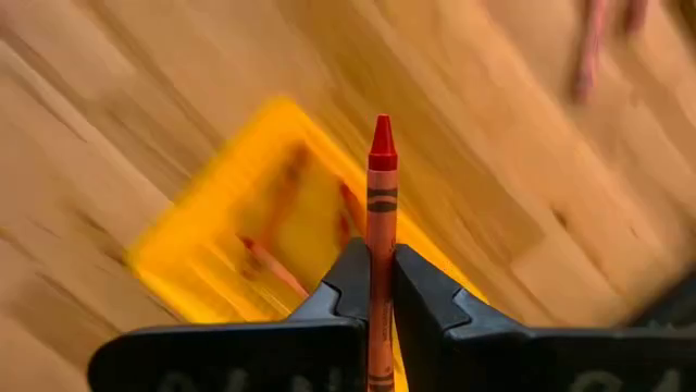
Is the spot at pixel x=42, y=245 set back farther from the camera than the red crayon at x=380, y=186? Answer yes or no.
yes

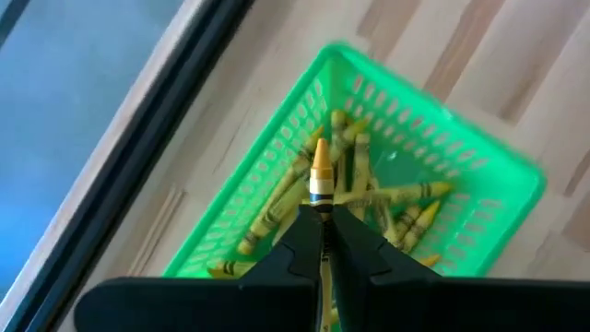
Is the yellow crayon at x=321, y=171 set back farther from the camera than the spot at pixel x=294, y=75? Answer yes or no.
no

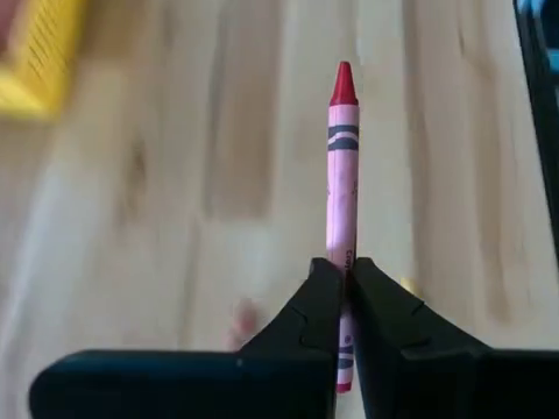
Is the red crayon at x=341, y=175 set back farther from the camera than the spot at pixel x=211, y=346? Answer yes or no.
no

